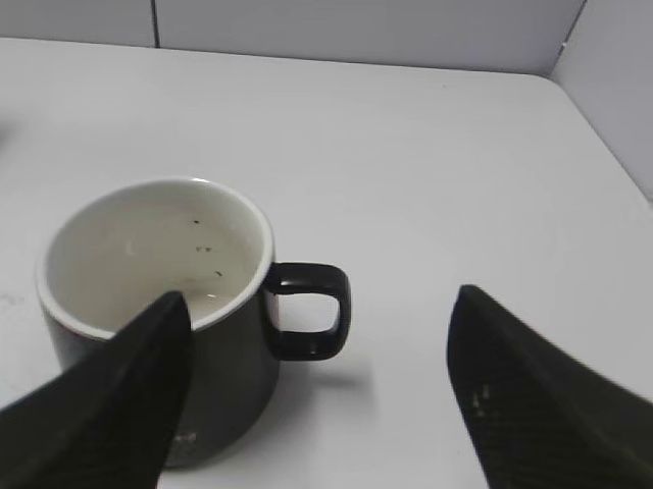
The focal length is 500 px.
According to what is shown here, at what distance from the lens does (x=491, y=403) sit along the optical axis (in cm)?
10.0

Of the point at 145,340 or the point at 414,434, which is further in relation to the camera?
the point at 414,434

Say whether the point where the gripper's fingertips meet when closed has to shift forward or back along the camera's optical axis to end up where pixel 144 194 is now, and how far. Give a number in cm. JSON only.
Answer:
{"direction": "forward", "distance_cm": 8.2}

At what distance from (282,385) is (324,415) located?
24 millimetres

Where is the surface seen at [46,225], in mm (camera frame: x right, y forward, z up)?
(-163, 291, 0)

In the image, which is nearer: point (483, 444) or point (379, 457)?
point (483, 444)

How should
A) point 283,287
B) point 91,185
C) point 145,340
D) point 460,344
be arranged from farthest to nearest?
1. point 91,185
2. point 283,287
3. point 460,344
4. point 145,340

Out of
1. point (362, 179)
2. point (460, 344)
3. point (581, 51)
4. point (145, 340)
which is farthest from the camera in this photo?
point (581, 51)

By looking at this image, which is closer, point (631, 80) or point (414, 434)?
point (414, 434)

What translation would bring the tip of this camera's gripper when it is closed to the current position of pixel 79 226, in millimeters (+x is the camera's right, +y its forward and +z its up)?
(-91, 64, 25)

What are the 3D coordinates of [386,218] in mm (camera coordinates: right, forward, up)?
(38, 329, 5)

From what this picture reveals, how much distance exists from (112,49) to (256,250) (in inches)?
13.71

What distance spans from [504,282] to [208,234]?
0.18 meters

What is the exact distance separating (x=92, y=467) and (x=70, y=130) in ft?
1.12

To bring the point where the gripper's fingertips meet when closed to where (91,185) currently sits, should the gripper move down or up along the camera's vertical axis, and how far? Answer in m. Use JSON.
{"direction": "up", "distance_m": 0.051}

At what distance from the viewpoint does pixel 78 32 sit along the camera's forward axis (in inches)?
17.69

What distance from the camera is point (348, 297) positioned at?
0.19 metres

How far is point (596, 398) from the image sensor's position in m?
0.08

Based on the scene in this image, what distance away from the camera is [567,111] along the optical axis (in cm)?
45.8

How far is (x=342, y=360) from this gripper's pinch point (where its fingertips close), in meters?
0.14

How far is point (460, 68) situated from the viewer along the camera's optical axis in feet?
1.62

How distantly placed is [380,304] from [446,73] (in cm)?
29.8

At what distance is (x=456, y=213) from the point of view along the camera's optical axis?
0.34m

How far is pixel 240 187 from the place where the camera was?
33.5cm

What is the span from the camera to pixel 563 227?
1.121 feet

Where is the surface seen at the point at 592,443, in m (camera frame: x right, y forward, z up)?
(0.034, 0.066, -0.028)
